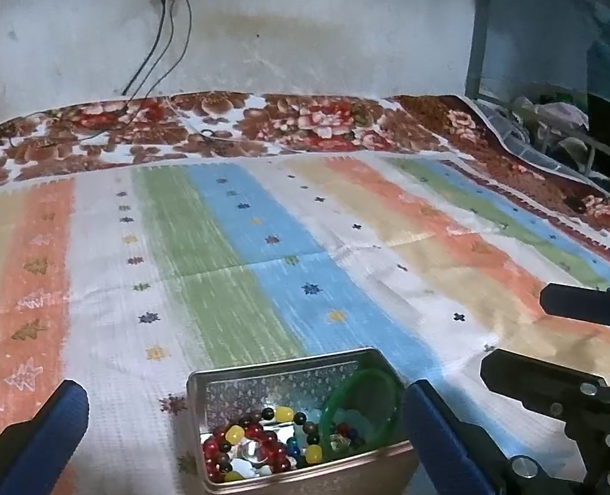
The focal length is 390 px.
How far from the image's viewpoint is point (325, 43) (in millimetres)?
1199

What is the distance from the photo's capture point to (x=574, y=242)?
714mm

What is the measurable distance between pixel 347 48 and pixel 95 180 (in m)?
0.981

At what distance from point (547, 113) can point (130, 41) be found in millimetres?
1631

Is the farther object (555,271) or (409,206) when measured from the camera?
(409,206)

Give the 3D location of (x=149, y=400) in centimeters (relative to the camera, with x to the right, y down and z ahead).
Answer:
(-12.4, 12.4, 27.9)

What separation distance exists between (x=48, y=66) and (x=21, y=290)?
0.890m

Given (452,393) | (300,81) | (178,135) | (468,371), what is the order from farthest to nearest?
1. (300,81)
2. (178,135)
3. (468,371)
4. (452,393)

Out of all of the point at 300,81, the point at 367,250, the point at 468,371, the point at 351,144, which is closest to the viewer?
the point at 468,371

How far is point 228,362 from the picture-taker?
33.5cm

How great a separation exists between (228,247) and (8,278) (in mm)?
300

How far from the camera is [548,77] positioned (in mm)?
1563

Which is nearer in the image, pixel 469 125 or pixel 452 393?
pixel 452 393

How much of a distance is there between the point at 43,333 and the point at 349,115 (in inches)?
41.17

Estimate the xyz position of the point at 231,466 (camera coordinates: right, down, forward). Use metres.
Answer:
(-0.047, 0.151, 0.235)

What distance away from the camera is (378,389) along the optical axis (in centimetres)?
27.0

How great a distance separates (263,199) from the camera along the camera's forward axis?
2.186 feet

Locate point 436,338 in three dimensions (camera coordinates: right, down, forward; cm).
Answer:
(14.5, 9.5, 39.7)

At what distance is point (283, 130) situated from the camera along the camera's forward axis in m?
1.056

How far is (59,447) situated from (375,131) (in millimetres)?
1198

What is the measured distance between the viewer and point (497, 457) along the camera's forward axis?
0.072 m

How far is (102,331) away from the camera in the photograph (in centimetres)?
34.1

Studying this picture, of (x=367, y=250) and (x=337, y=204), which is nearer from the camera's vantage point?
(x=367, y=250)
